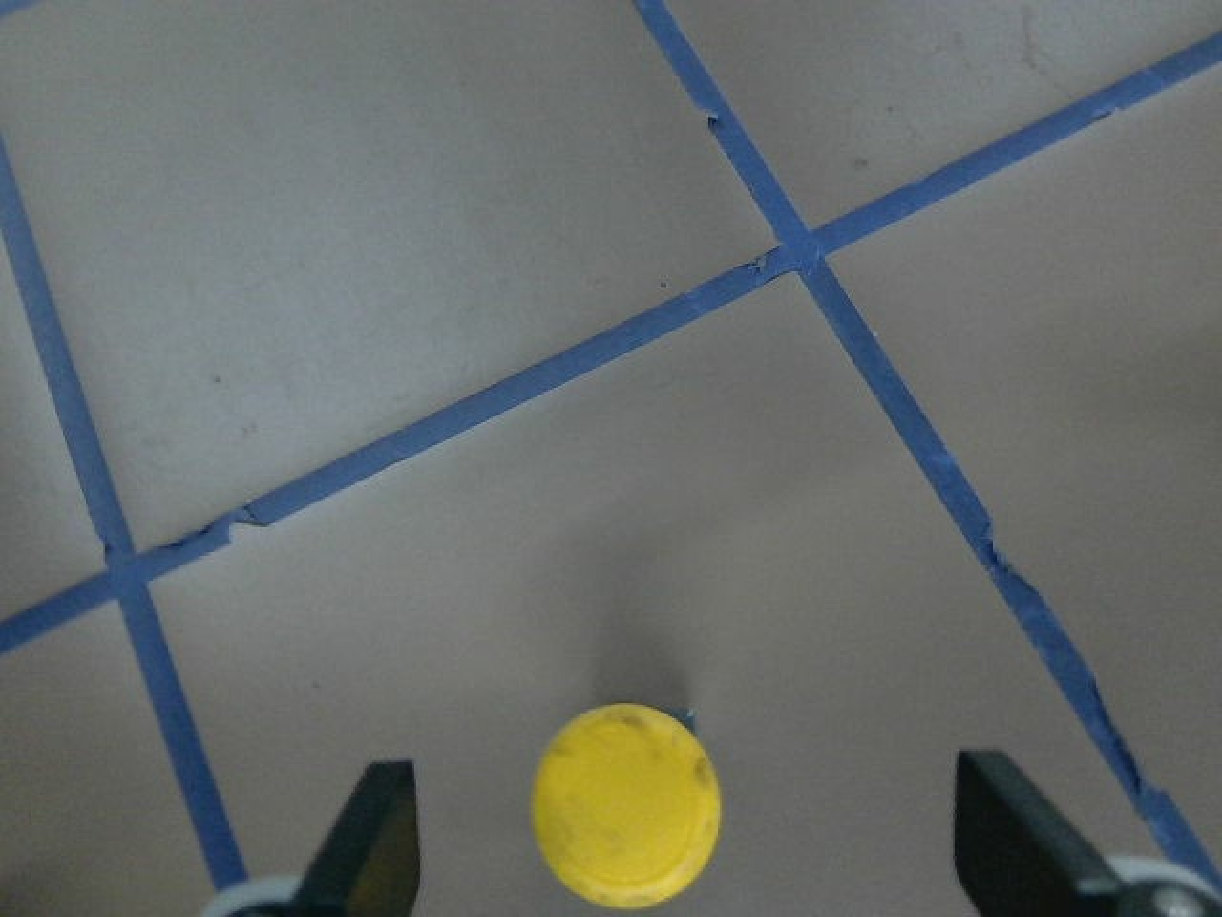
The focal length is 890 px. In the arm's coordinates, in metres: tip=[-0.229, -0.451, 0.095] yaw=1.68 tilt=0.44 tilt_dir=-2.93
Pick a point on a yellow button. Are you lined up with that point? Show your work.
Yellow button: at (625, 807)
Going straight down, the gripper lands at: (680, 779)
Error right in the image ≈ -0.012 m
Error up in the image ≈ -0.005 m
Image right, in the arm's axes = (cos(yaw), sin(yaw)) = (cos(1.68), sin(1.68)) = (-0.109, 0.994)
Image up, in the arm's axes = (-sin(yaw), cos(yaw)) = (-0.994, -0.109)
Move = error right · image right + error up · image up = -0.012 · (-0.109, 0.994) + (-0.005) · (-0.994, -0.109) = (0.006, -0.011) m
Target = tip + move = (-0.229, -0.451) + (0.006, -0.011) = (-0.223, -0.462) m
Length of the move = √(0.006² + (-0.011)²) = 0.013 m
Lined up (within 0.02 m)? 0.013 < 0.02, so yes
